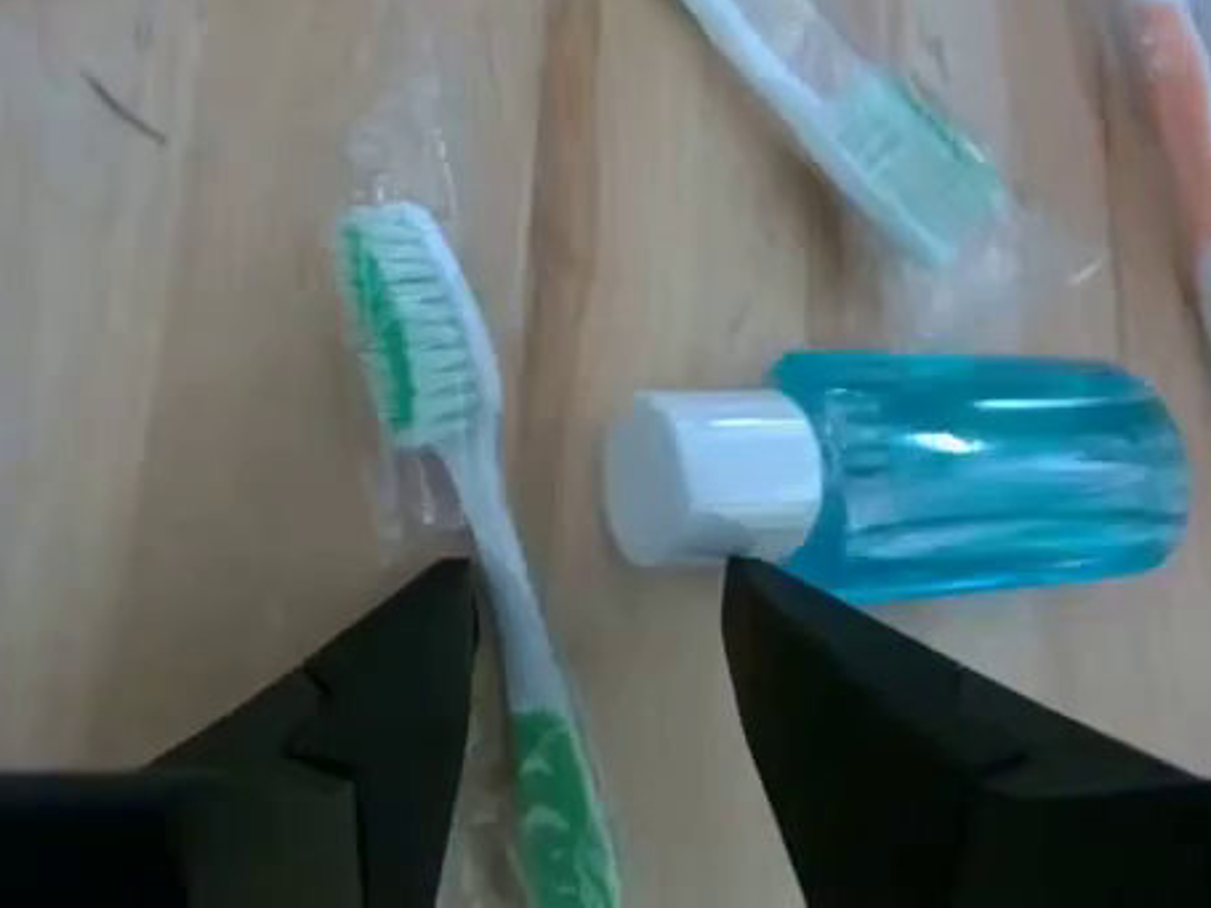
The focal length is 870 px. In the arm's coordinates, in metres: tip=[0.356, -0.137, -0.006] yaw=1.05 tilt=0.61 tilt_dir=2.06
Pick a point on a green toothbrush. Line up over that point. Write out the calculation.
Green toothbrush: pixel (453, 456)
Going straight down, the gripper lands at: (592, 589)
Gap right in the image ≈ -0.021 m
Gap up in the image ≈ 0.014 m
Image right, in the arm's axes = (cos(yaw), sin(yaw)) = (cos(1.05), sin(1.05)) = (0.498, 0.867)
Image up, in the arm's axes = (-sin(yaw), cos(yaw)) = (-0.867, 0.498)
Move = gap right × image right + gap up × image up = -0.021 × (0.498, 0.867) + 0.014 × (-0.867, 0.498) = (-0.023, -0.011) m
Goal = tip + move = (0.356, -0.137) + (-0.023, -0.011) = (0.333, -0.148) m
Distance to move = √((-0.023)² + (-0.011)²) = 0.025 m
Lined up already (within 0.02 m)? 0.025 ≥ 0.02, so no
